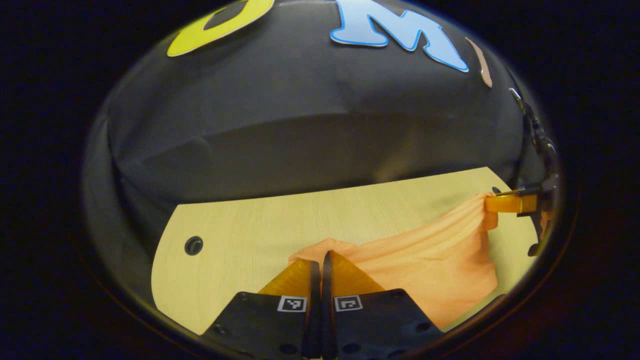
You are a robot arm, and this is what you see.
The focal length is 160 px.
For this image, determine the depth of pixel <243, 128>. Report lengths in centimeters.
26.0 centimeters
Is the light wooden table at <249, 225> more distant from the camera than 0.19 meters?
yes
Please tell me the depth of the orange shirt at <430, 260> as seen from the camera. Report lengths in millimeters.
187 millimeters
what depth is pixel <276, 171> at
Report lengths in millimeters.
328 millimeters
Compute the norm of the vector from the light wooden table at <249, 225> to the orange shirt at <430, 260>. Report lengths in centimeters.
34.2 centimeters
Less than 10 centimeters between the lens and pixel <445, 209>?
no
